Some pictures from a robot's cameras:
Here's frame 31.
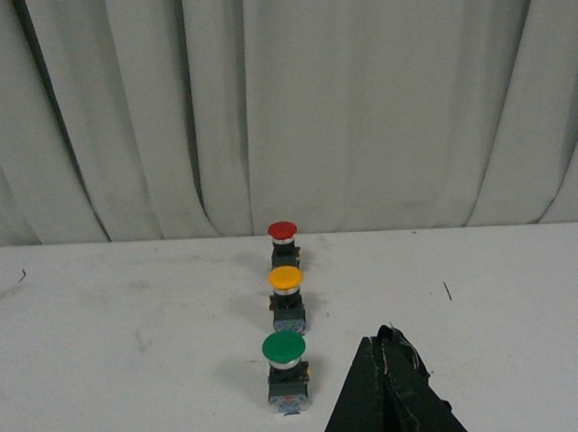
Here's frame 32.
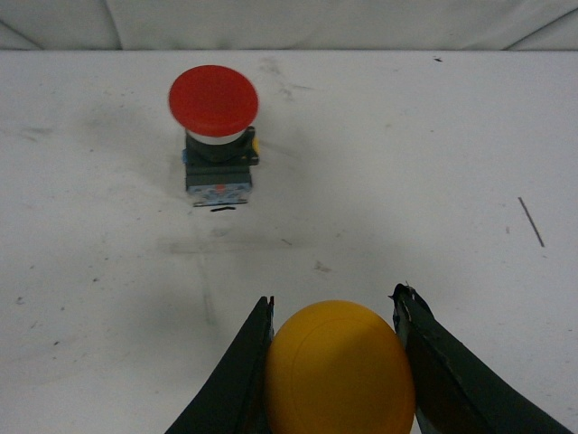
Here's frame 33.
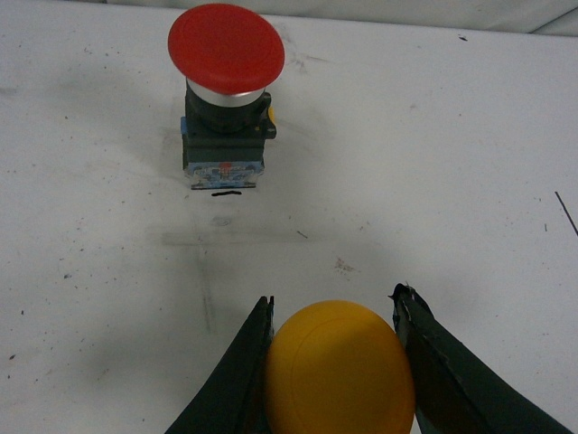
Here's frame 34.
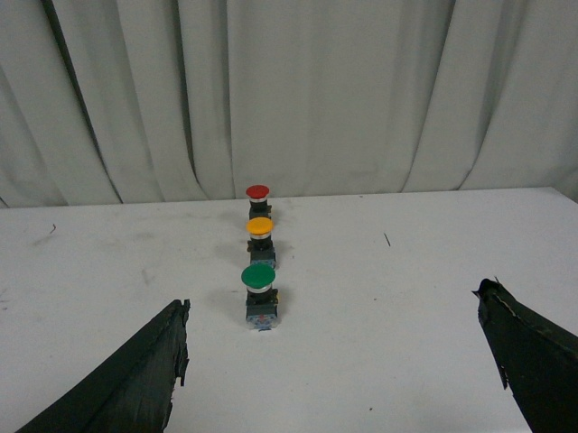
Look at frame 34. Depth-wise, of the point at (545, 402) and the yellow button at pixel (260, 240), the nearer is the point at (545, 402).
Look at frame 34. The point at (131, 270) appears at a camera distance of 544 millimetres.
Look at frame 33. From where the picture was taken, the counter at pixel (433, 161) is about 217 millimetres away.
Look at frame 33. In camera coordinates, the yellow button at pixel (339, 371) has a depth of 79 millimetres.
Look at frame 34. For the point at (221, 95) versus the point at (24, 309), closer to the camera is the point at (24, 309).
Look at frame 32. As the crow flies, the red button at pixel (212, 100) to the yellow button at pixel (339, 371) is 122 millimetres.
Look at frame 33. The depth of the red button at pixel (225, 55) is 117 millimetres.
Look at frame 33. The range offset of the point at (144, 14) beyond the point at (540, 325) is 32 millimetres.
